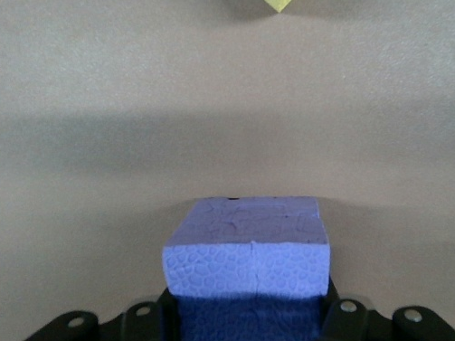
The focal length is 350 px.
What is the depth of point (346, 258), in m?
0.180
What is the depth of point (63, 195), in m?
0.182
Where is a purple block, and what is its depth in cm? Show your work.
Position in the image: (260, 245)
Endpoints: (164, 247), (328, 247)
Apparent size = 328 − 164 = 164 px
Real size ≈ 5.6 cm
Depth = focal length × real size ÷ apparent size = 350 × 5.6 ÷ 164 = 12.0 cm
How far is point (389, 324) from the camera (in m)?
0.110
